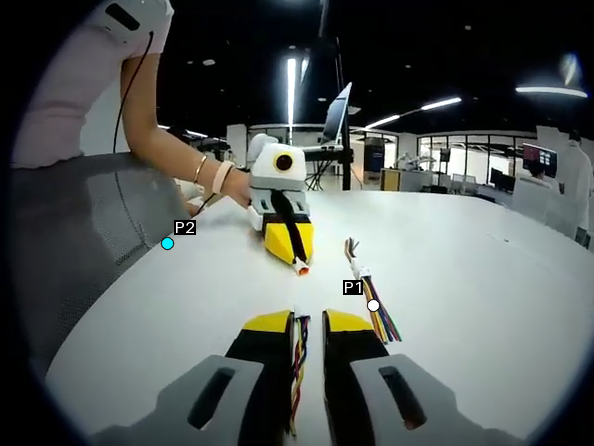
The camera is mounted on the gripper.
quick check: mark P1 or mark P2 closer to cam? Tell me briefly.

Mark P1 is closest.

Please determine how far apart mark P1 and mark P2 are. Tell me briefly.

About 28.1cm.

